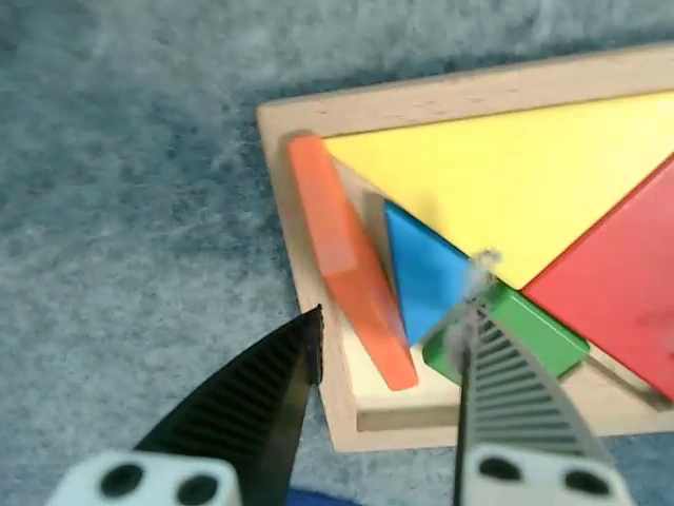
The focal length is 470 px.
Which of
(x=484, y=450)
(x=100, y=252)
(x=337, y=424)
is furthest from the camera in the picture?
(x=337, y=424)

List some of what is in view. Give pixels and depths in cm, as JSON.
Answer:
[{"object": "small blue triangle", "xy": [427, 269], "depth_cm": 13.1}, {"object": "orange parallelogram", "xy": [348, 265], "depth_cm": 11.2}, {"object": "green square", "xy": [532, 332], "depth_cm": 13.8}]

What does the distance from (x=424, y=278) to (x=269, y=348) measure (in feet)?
0.160

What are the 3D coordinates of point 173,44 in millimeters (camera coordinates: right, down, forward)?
(-40, -51, 117)

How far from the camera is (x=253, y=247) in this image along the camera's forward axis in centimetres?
14.2

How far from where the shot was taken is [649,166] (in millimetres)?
115

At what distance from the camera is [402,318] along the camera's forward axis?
0.459ft

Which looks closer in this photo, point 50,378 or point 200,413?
point 200,413

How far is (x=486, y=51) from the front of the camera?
4.48 inches

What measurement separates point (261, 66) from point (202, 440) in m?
0.086

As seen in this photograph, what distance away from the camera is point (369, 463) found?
18.3cm

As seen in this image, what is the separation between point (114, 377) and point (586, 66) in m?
0.171

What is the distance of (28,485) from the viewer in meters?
0.202

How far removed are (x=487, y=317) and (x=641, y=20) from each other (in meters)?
0.077

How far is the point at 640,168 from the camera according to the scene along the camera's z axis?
0.116 meters

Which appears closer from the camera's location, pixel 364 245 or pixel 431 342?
pixel 364 245

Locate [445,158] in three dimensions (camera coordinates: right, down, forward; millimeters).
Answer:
(27, -23, 117)

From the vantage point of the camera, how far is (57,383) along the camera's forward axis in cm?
17.2
